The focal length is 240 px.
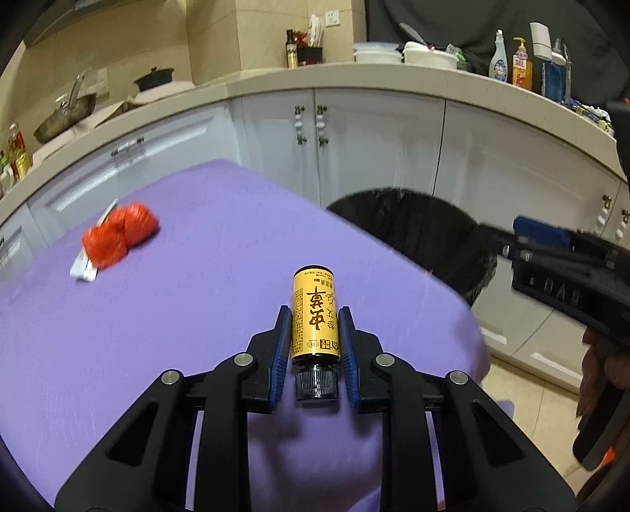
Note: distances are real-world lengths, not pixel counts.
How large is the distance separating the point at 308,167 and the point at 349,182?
0.480 feet

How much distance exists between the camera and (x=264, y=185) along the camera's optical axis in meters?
0.31

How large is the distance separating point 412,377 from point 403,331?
0.07 metres

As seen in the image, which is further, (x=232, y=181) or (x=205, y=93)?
(x=205, y=93)

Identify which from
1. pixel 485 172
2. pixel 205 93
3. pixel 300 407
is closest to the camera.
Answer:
pixel 300 407

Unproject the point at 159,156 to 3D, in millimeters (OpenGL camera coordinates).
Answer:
(-520, 324, -636)

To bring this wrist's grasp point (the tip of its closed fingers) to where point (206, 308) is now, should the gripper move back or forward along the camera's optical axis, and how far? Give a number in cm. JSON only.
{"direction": "forward", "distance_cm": 2.7}

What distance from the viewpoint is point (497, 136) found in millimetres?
334

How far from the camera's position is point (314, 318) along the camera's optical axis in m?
0.11

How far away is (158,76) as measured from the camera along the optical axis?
0.64 metres

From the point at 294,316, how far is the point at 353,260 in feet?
0.28

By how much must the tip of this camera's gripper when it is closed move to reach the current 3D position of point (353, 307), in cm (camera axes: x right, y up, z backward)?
(2.5, 0.1, -2.3)

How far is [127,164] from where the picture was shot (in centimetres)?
55.6

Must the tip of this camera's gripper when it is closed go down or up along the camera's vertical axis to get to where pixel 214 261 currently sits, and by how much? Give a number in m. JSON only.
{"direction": "up", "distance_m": 0.029}

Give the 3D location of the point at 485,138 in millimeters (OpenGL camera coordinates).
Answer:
(337, 233, -356)

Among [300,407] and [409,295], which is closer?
[300,407]

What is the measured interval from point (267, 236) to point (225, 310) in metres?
0.09

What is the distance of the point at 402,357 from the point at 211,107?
93.1cm

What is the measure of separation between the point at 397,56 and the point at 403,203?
2.143ft

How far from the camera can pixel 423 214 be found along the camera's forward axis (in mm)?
431

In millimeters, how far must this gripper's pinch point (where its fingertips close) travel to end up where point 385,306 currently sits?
51

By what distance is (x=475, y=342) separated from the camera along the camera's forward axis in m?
0.13

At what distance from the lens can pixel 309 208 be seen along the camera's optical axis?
25.4cm

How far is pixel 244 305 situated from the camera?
0.16 m

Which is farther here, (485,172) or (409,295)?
(485,172)

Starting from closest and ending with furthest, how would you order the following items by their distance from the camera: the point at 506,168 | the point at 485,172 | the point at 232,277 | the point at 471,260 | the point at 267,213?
1. the point at 232,277
2. the point at 267,213
3. the point at 471,260
4. the point at 506,168
5. the point at 485,172

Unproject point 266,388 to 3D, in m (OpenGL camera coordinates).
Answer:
(-0.016, -0.043, -0.068)
